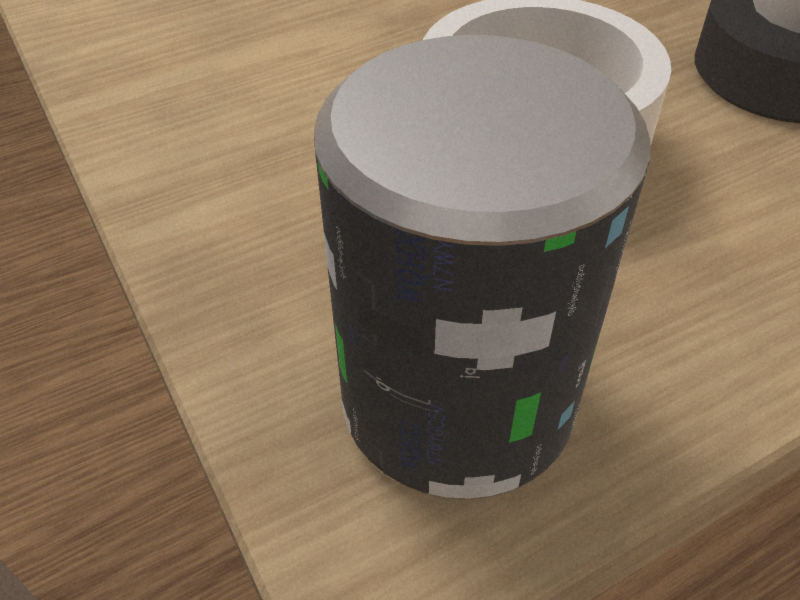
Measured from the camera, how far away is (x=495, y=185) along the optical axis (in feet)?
0.501

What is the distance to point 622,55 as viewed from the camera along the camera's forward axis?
1.045ft

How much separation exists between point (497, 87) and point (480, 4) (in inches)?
6.80

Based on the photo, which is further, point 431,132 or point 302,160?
point 302,160

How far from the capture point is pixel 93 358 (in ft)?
4.772

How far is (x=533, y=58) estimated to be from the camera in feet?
0.604

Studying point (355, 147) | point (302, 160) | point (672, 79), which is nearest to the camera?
point (355, 147)

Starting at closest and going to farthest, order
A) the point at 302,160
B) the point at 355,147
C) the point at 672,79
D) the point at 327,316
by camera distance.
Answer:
the point at 355,147 → the point at 327,316 → the point at 302,160 → the point at 672,79

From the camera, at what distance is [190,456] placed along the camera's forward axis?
1.312m

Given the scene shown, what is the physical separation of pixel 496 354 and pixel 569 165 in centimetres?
4.5

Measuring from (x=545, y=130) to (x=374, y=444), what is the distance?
10.3cm

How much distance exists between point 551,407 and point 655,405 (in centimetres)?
6.6

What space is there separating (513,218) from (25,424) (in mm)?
1405

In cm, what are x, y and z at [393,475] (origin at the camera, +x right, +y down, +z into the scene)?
(-0.2, 5.1, 22.5)

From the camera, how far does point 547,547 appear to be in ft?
0.714

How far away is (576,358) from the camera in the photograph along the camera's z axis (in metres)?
0.190

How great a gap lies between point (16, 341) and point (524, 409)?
1.501m

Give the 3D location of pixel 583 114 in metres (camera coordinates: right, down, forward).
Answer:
(0.040, -0.040, 0.169)

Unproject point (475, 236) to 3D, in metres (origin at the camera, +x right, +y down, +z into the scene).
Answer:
(0.014, -0.012, 0.148)

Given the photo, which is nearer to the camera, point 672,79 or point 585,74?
point 585,74

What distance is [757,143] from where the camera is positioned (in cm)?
34.2

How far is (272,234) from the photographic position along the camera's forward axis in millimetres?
305
